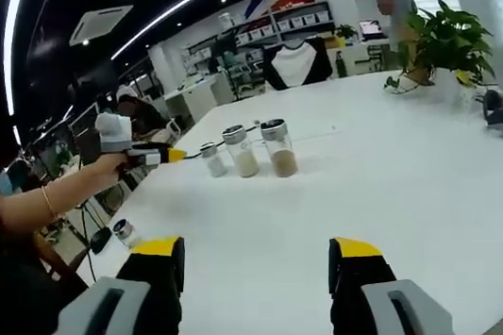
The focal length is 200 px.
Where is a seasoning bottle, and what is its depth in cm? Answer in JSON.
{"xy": [274, 131], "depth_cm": 40.0}
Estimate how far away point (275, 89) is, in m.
1.251
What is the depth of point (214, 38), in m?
4.705
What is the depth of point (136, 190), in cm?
64.2
